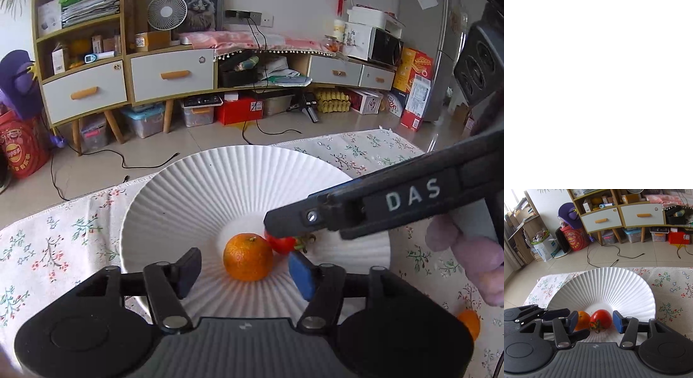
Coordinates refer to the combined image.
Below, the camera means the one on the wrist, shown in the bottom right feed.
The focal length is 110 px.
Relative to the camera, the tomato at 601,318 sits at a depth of 15.3cm.
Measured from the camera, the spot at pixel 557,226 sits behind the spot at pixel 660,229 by 55.6cm.
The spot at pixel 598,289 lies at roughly 23.0cm from the camera.
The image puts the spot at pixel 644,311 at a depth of 14.3cm.
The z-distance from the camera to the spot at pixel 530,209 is 113.4cm.
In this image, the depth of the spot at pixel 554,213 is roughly 115.0cm.
